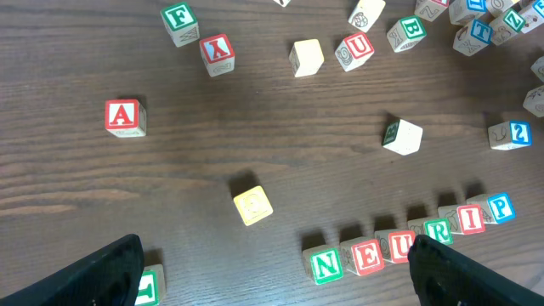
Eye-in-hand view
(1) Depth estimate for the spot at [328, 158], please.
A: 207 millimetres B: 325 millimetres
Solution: B
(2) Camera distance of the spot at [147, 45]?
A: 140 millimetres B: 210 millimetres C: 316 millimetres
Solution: C
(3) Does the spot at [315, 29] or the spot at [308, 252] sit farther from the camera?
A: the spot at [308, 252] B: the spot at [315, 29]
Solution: B
